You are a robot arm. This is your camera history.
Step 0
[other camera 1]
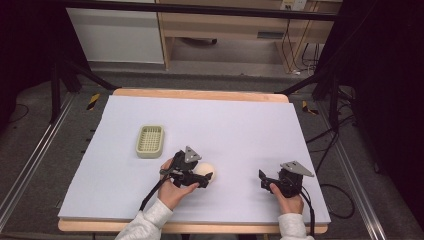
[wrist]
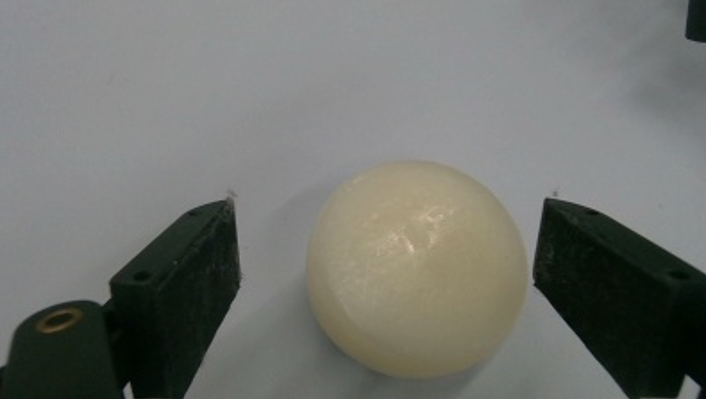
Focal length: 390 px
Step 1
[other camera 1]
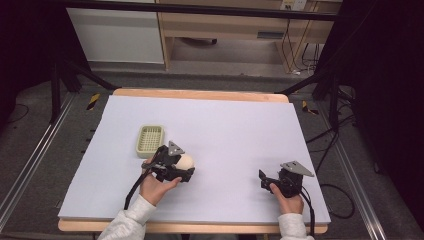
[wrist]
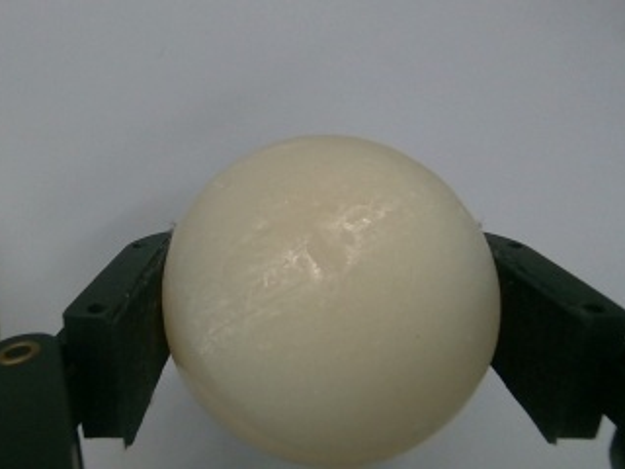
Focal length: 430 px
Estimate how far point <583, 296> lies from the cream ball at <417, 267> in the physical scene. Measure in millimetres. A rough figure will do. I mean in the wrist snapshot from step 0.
39 mm
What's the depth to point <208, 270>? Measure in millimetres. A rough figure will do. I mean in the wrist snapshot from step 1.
73 mm
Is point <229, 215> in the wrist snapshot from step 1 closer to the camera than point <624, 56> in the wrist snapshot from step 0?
yes
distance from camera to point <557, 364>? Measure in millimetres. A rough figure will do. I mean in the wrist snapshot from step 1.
74 mm
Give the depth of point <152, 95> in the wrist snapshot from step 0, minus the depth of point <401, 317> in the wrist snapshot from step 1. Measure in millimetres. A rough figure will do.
108 mm
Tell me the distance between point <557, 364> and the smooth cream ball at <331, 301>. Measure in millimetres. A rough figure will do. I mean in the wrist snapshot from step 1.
39 mm
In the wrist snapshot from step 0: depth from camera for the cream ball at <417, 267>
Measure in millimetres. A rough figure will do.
105 mm
